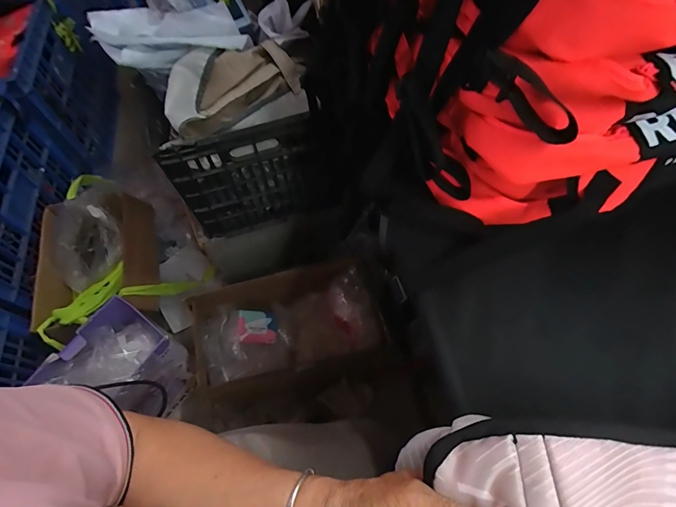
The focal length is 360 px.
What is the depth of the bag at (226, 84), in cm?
63.4
